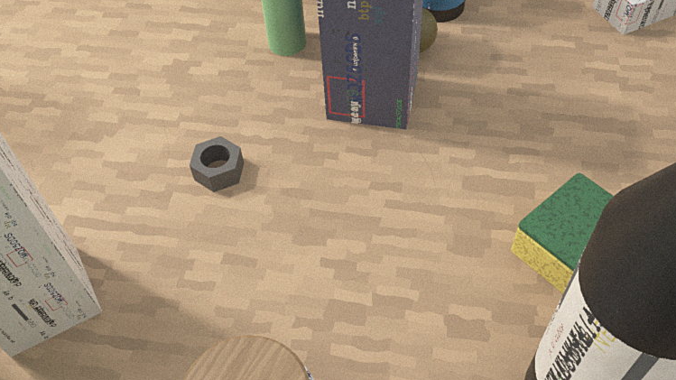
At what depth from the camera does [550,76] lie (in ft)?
2.066

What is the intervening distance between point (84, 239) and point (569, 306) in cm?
37.4

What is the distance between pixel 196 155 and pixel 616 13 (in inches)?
16.33

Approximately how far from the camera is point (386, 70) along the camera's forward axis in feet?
1.794

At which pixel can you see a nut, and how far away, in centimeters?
[215,154], 57.9 centimeters

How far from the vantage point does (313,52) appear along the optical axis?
662 mm

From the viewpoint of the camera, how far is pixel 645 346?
1.009 feet

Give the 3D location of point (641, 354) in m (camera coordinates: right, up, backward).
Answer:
(0.138, -0.075, -0.314)

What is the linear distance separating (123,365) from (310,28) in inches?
14.63

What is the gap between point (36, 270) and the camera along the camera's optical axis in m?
0.435

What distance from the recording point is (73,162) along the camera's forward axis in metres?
0.592

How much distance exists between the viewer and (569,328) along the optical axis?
1.158 ft

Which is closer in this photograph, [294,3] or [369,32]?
[369,32]

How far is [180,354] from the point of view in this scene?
0.481 meters

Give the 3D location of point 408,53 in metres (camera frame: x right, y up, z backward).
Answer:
(0.054, 0.105, -0.528)

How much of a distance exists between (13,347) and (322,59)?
0.314m
